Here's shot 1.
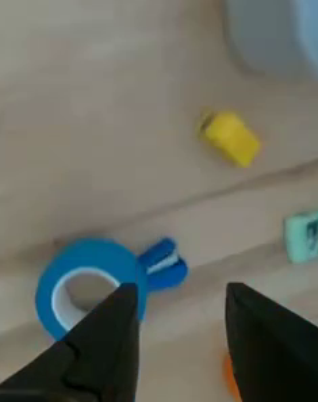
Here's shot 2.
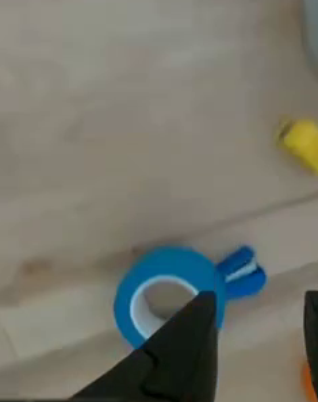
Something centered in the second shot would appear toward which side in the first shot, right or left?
Left.
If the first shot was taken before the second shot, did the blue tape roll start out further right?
No.
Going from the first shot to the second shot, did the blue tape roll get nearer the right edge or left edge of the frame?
Right edge.
